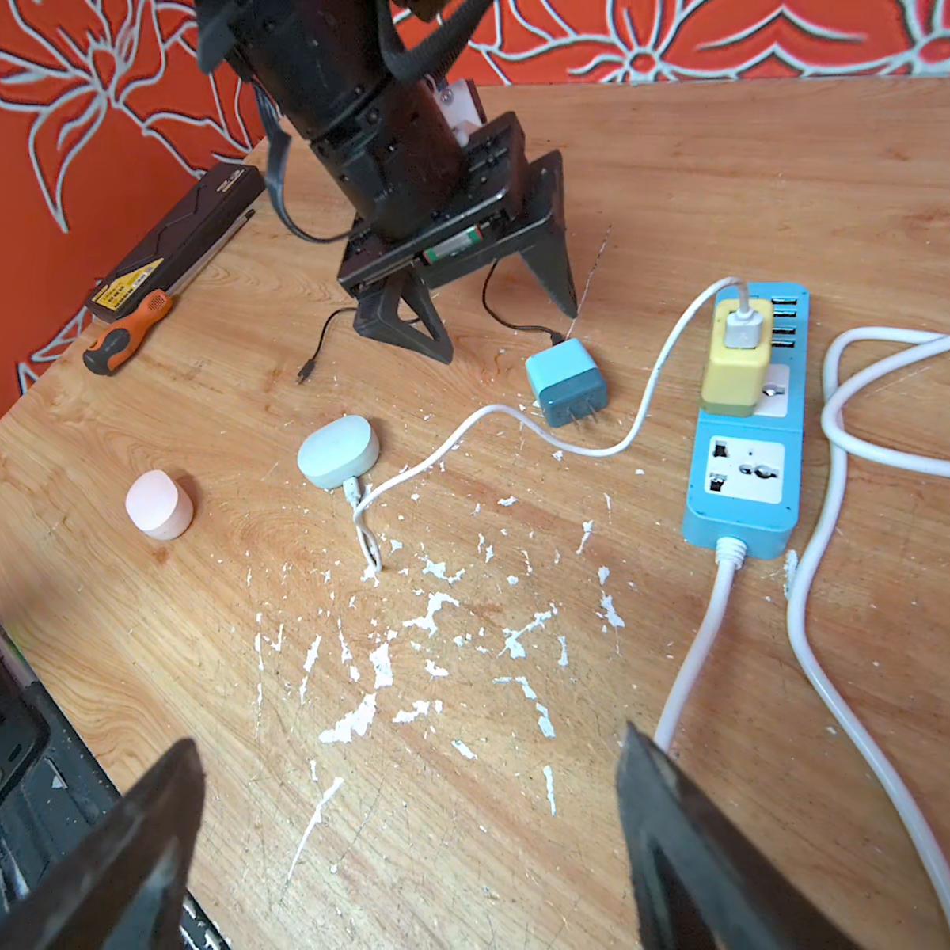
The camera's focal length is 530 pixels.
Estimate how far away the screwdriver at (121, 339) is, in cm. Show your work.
True size ≈ 11.2 cm
Opposite edges: (91, 370), (166, 294)
Apparent size = √((166 − 91)² + (370 − 294)²) = 107 px
Depth = focal length × true size / apparent size = 530 × 11.2 / 107 = 55.5 cm
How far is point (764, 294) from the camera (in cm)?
33.0
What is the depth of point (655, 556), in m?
0.30
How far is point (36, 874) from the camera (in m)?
0.32
